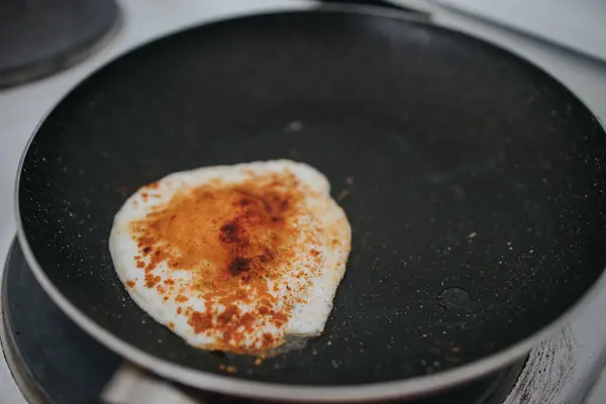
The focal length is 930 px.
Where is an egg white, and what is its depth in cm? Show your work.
Position in the image: (299, 291)
Opposite edges: (111, 253), (347, 253)
Span in the image = 347 - 111 = 236 px
Actual span ≈ 10.5 cm
Depth = focal length · actual span / span in the image = 930 · 10.5 / 236 = 41.4 cm
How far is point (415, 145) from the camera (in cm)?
47.2
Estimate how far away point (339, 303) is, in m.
0.397
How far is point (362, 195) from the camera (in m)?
0.447
